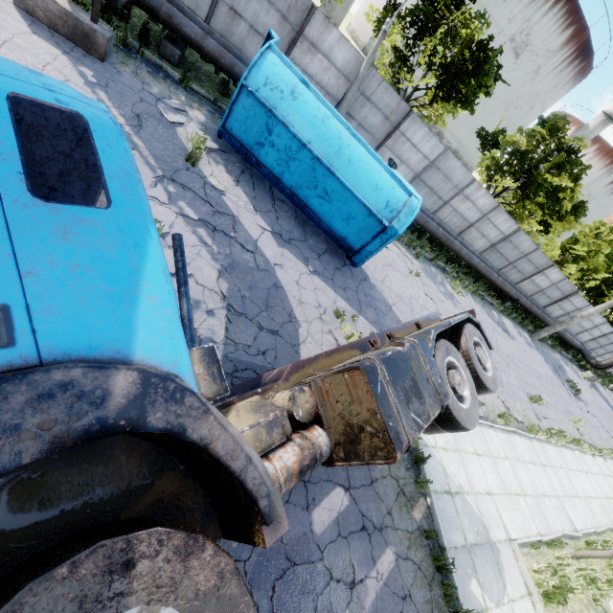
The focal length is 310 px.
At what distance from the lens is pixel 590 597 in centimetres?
851

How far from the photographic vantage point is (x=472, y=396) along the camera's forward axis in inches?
176

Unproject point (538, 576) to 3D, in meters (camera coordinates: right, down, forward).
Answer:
(5.75, 6.67, 7.58)

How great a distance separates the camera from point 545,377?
736 inches

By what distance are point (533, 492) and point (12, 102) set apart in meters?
14.0

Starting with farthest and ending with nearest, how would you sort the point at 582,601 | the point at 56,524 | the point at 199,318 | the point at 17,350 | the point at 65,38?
the point at 582,601, the point at 65,38, the point at 199,318, the point at 56,524, the point at 17,350

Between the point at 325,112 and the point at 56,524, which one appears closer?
the point at 56,524

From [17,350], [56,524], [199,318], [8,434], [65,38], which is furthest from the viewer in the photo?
[65,38]

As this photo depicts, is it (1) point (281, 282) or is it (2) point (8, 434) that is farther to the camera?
(1) point (281, 282)

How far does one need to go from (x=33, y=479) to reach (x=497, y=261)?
26454 millimetres

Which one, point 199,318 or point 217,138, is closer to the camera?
point 199,318

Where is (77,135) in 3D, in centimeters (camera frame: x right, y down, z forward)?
(-162, -121, 217)

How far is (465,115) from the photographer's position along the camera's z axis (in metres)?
72.1

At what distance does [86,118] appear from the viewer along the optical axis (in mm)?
1766

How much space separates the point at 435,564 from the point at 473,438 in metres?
4.49

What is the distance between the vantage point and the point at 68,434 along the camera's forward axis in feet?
3.78

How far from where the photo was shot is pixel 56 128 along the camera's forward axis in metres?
2.10

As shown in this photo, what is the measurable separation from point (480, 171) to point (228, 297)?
2319 cm

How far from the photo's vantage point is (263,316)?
650cm

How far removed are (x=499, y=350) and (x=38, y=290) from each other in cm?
1838

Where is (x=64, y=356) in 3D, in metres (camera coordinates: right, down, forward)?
(-1.01, 0.21, 1.28)

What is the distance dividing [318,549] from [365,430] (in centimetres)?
336

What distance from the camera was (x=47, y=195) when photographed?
2.61 metres
